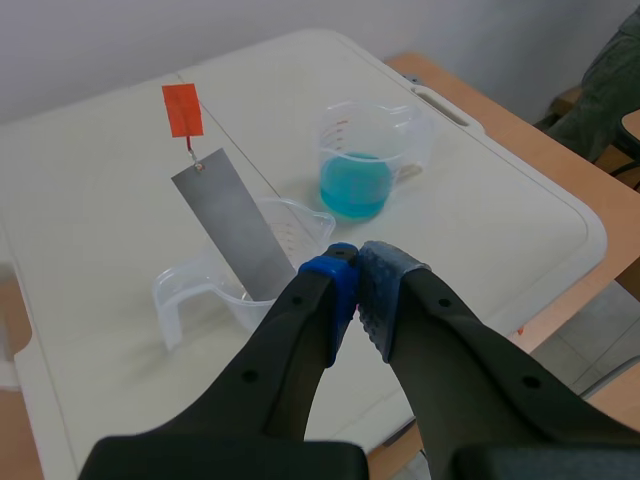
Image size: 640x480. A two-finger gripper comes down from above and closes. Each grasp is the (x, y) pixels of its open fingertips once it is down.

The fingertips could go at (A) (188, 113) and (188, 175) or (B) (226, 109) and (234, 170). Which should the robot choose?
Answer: A

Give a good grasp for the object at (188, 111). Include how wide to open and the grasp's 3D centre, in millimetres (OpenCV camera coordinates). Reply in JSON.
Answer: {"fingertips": [[157, 143], [227, 140]], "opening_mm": 38, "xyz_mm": [-72, -58, 215]}

